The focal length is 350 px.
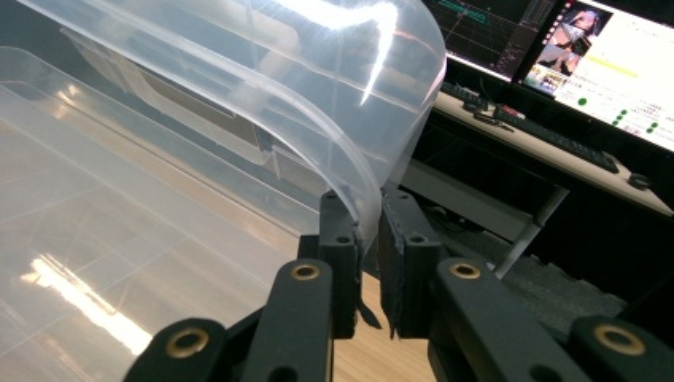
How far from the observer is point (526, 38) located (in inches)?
50.94

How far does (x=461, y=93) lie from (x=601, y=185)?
604mm

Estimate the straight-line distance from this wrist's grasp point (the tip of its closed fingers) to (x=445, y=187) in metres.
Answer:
1.579

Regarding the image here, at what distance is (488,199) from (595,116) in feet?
1.662

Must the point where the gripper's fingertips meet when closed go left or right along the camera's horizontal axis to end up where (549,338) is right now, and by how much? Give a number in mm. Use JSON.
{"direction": "right", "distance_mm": 24}

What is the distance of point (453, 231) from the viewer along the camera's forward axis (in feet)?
6.395

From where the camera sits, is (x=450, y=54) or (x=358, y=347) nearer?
(x=358, y=347)

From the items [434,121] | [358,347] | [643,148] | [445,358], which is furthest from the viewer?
[643,148]

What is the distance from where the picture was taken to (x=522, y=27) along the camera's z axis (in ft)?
4.216

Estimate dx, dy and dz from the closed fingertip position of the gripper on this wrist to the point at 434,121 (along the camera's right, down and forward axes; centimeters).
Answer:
(27.8, -20.9, 89.4)

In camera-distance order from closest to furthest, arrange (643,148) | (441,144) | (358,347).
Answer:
1. (358,347)
2. (643,148)
3. (441,144)

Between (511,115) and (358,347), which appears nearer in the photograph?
(358,347)

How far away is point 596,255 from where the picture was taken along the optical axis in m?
1.843

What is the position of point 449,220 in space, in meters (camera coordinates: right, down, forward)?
(0.662, 0.171, 2.027)

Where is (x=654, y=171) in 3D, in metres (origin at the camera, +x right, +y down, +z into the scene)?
(1.264, -0.080, 1.364)

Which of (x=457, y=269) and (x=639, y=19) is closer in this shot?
(x=457, y=269)

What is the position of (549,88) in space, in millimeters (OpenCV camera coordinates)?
(821, -397, 1323)

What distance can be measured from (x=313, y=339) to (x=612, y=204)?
113.4 centimetres

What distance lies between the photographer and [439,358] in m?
0.073

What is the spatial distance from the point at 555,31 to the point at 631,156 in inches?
23.62

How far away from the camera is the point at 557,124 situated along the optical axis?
4.640 feet

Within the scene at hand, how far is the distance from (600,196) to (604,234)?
3.744 feet

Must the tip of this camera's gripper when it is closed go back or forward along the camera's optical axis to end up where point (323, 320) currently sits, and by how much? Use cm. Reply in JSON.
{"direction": "back", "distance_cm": 5.5}

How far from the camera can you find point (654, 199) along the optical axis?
99.0 cm

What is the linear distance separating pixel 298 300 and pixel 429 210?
206.7 cm

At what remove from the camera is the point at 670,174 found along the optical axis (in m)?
1.352

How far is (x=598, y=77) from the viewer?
49.16 inches
